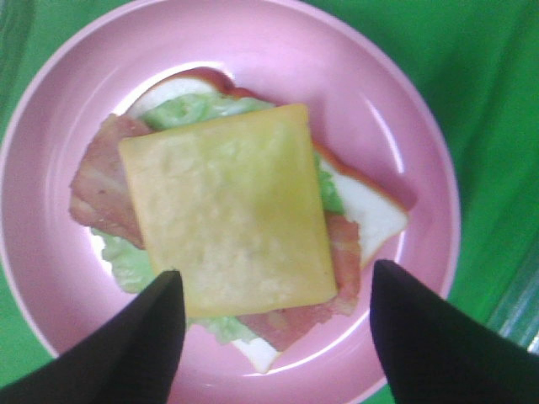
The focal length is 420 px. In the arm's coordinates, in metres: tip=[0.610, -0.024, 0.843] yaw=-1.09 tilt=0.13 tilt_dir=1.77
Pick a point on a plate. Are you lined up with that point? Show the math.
Plate: pixel (283, 50)
Spot straight below the gripper: (286, 210)
Offset right in the picture ≈ -0.004 m
Offset up in the picture ≈ 0.065 m
Picture right, in the arm's axes = (cos(yaw), sin(yaw)) = (cos(-1.09), sin(-1.09)) = (0.462, -0.887)
Picture up, in the arm's axes = (-sin(yaw), cos(yaw)) = (0.887, 0.462)
Move = offset right × picture right + offset up × picture up = -0.004 × (0.462, -0.887) + 0.065 × (0.887, 0.462) = (0.056, 0.034) m
Goal = tip + move = (0.610, -0.024) + (0.056, 0.034) = (0.666, 0.010) m
Length of the move = √(0.056² + 0.034²) = 0.066 m
Lined up (within 0.02 m)? 0.066 ≥ 0.02, so no
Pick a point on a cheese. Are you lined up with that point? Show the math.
Cheese: pixel (223, 188)
Spot straight below the gripper: (286, 210)
Offset right in the picture ≈ -0.028 m
Offset up in the picture ≈ 0.007 m
Picture right, in the arm's axes = (cos(yaw), sin(yaw)) = (cos(-1.09), sin(-1.09)) = (0.462, -0.887)
Picture up, in the arm's axes = (-sin(yaw), cos(yaw)) = (0.887, 0.462)
Move = offset right × picture right + offset up × picture up = -0.028 × (0.462, -0.887) + 0.007 × (0.887, 0.462) = (-0.007, 0.028) m
Goal = tip + move = (0.610, -0.024) + (-0.007, 0.028) = (0.603, 0.004) m
Length of the move = √((-0.007)² + 0.028²) = 0.029 m
Lined up (within 0.02 m)? 0.029 ≥ 0.02, so no
